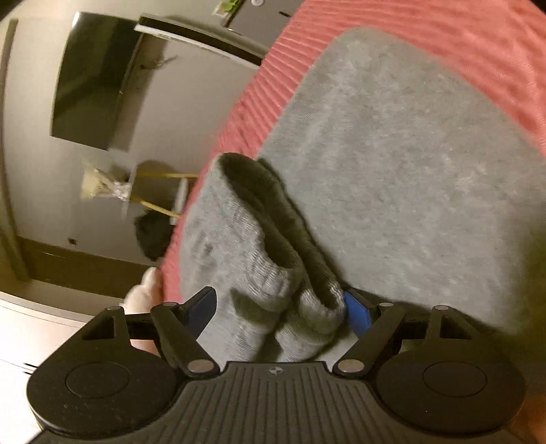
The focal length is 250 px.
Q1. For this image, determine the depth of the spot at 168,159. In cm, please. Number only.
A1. 189.3

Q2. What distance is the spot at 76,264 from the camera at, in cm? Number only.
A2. 226.1

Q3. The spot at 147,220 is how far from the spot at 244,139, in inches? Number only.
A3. 75.9

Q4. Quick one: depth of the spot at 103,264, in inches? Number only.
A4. 95.1

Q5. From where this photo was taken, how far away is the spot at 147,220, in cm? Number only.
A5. 198.1

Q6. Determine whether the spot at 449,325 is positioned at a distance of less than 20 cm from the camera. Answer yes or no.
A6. yes

